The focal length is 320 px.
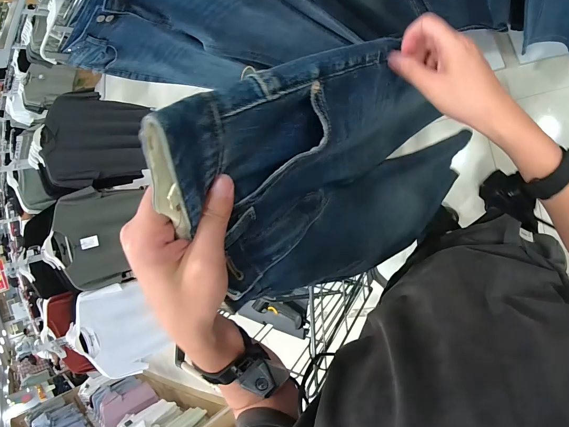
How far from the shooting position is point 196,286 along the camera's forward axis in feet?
0.63

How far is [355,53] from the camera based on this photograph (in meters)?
0.23

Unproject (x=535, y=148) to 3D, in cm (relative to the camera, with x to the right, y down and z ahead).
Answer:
(21.4, -5.8, 21.4)

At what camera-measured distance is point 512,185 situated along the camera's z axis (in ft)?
0.85

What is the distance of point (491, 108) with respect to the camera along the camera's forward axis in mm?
221

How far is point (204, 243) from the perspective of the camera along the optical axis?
0.20 metres

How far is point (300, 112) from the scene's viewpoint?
9.11 inches

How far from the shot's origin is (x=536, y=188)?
23.4 cm

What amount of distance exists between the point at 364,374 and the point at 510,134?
27.6 cm

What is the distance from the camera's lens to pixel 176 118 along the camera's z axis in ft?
0.48

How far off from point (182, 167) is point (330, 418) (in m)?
0.24

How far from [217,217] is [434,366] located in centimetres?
20.0

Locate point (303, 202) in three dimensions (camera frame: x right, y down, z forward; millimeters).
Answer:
(19, -11, 314)

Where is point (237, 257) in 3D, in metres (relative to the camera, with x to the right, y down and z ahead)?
(-0.038, 0.033, 0.248)

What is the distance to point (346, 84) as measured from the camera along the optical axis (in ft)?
0.78
